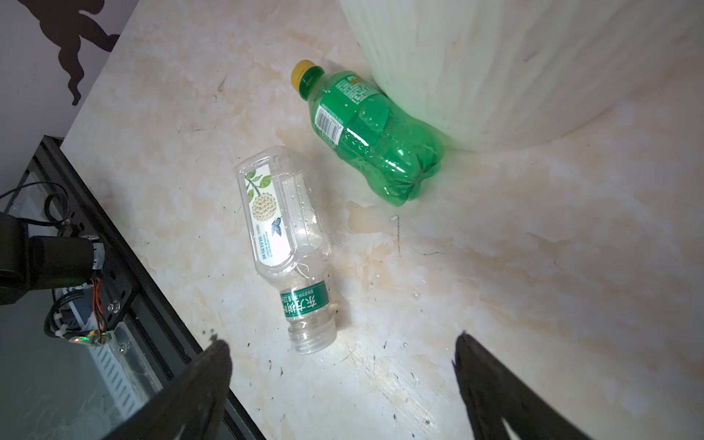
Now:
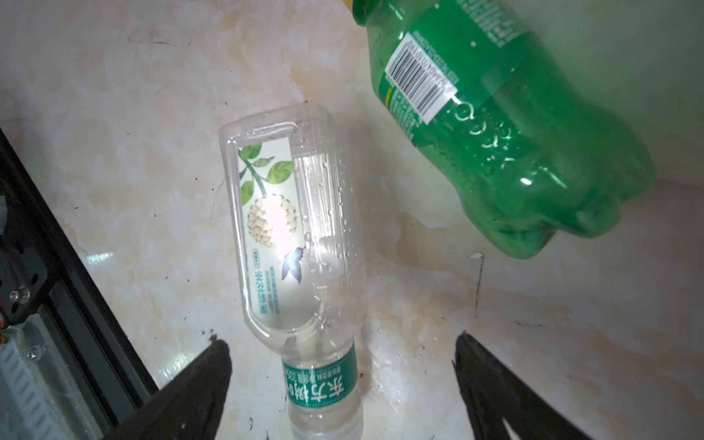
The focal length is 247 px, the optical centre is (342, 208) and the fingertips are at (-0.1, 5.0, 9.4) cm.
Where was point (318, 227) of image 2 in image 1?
[288, 206]
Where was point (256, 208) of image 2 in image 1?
[256, 202]
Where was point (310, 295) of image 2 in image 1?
[287, 243]
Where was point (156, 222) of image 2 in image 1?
[200, 241]
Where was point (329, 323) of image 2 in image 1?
[301, 258]
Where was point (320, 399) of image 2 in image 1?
[302, 309]
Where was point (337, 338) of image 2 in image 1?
[308, 270]
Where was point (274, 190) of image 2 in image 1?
[263, 191]
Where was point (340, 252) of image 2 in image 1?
[301, 217]
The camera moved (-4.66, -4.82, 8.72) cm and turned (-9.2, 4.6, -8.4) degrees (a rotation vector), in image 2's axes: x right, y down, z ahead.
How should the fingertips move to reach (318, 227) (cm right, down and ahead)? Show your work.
Match in image 1: (288, 206)
Lens distortion: small
With the camera's turn undone = (288, 206) rotated by (9.2, -4.6, 8.4) degrees = (270, 156)
Parallax in y = 156 - 227 = -71 px
Pixels from centre = 156 - 208 = -52 px
Depth = (focal length · move down - pixels from centre · move ahead) / parallax = (247 · (-4.82) - (-52) · 8.72) / (-71) = (-1190.54 - (-453.44)) / (-71) = -737.1 / (-71) = 10.4 cm
Right of the camera = (x - centre x) · depth / focal length = (318 - 342) · 10.4 / 247 = -1.0 cm
Down from the camera = (y - centre y) · depth / focal length = (227 - 208) · 10.4 / 247 = 0.8 cm
From the fingertips = (right, down, depth) - fingertips = (-1.0, 0.8, 10.4) - (-0.1, 5.0, 9.4) = (-0.9, -4.2, 1.0) cm
Between the fingers? no
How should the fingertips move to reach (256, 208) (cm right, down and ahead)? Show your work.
Match in image 1: (256, 202)
Lens distortion: small
With the camera's turn undone = (256, 202) rotated by (9.2, -4.6, 8.4) degrees = (236, 146)
Parallax in y = 146 - 208 = -62 px
Pixels from centre = 146 - 208 = -62 px
Depth = (focal length · move down - pixels from centre · move ahead) / parallax = (247 · (-4.82) - (-62) · 8.72) / (-62) = (-1190.54 - (-540.64)) / (-62) = -649.9 / (-62) = 10.5 cm
Right of the camera = (x - centre x) · depth / focal length = (256 - 342) · 10.5 / 247 = -3.7 cm
Down from the camera = (y - centre y) · depth / focal length = (208 - 208) · 10.5 / 247 = 0.0 cm
From the fingertips = (right, down, depth) - fingertips = (-3.7, 0.0, 10.5) - (-0.1, 5.0, 9.4) = (-3.6, -5.0, 1.1) cm
Between the fingers? no
